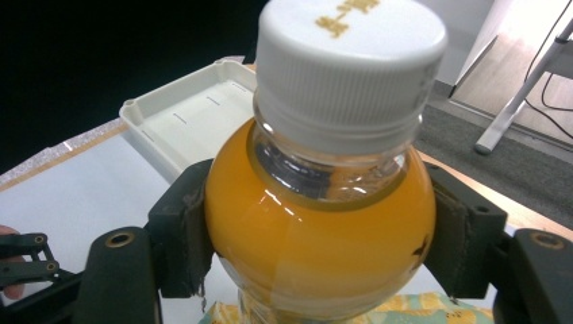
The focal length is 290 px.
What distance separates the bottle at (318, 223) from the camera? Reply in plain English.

Close to 6.5 cm.

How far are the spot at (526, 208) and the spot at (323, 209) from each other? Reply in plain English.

The distance is about 42.9 cm.

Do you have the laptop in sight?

no

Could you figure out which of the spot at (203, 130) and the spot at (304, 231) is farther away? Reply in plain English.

I'd go with the spot at (203, 130).

